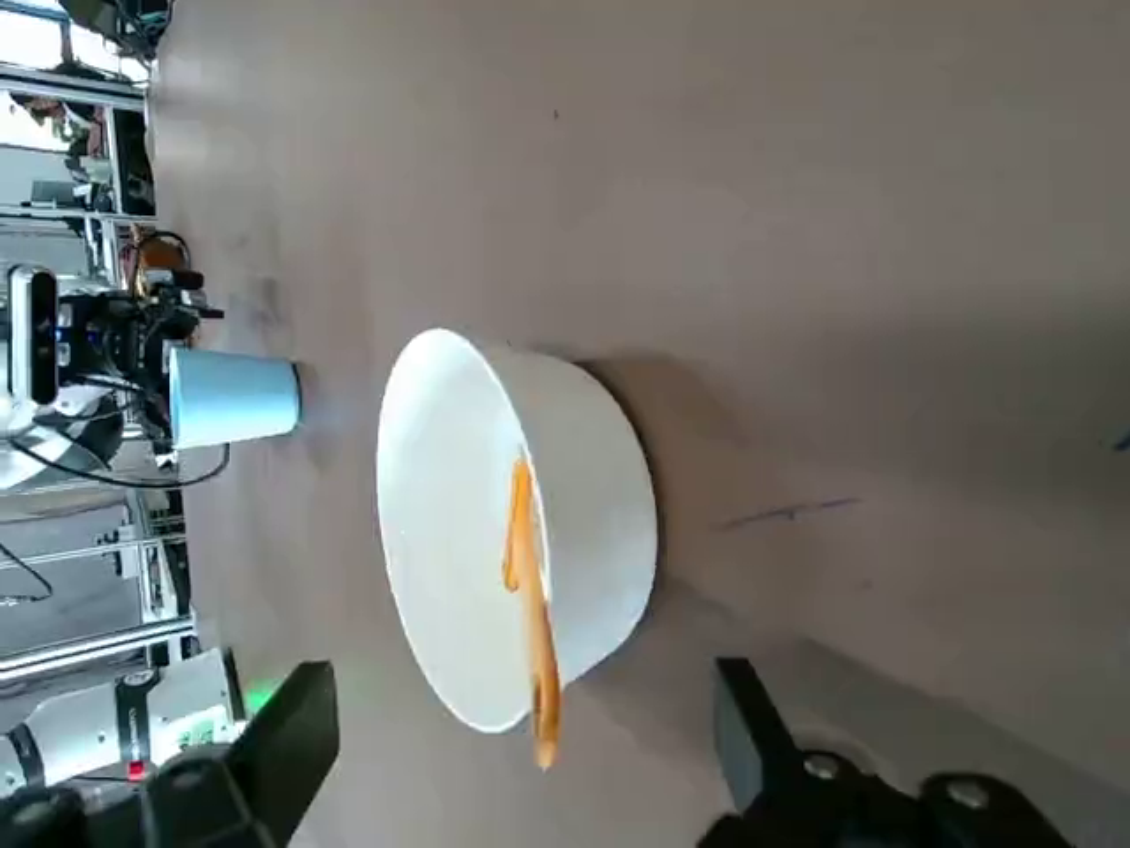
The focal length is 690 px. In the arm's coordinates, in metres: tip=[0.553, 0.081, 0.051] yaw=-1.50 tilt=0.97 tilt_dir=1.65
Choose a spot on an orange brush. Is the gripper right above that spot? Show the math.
Orange brush: pixel (535, 619)
Spot straight below the gripper: (697, 614)
Offset right in the picture ~ 0.004 m
Offset up in the picture ~ 0.013 m
Picture right, in the arm's axes = (cos(yaw), sin(yaw)) = (cos(-1.50), sin(-1.50)) = (0.071, -0.997)
Picture up, in the arm's axes = (-sin(yaw), cos(yaw)) = (0.997, 0.071)
Move = offset right * picture right + offset up * picture up = 0.004 * (0.071, -0.997) + 0.013 * (0.997, 0.071) = (0.013, -0.003) m
Target = tip + move = (0.553, 0.081) + (0.013, -0.003) = (0.566, 0.078) m
Length of the move = sqrt(0.013**2 + (-0.003)**2) = 0.013 m
Lined up (within 0.02 m)? 0.013 < 0.02, so yes
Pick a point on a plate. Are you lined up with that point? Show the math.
Plate: pixel (611, 511)
Spot straight below the gripper: (697, 614)
Offset right in the picture ~ -0.007 m
Offset up in the picture ~ 0.031 m
Picture right, in the arm's axes = (cos(yaw), sin(yaw)) = (cos(-1.50), sin(-1.50)) = (0.071, -0.997)
Picture up, in the arm's axes = (-sin(yaw), cos(yaw)) = (0.997, 0.071)
Move = offset right * picture right + offset up * picture up = -0.007 * (0.071, -0.997) + 0.031 * (0.997, 0.071) = (0.030, 0.009) m
Target = tip + move = (0.553, 0.081) + (0.030, 0.009) = (0.583, 0.090) m
Length of the move = sqrt(0.030**2 + 0.009**2) = 0.031 m
Lined up (within 0.02 m)? 0.031 >= 0.02, so no
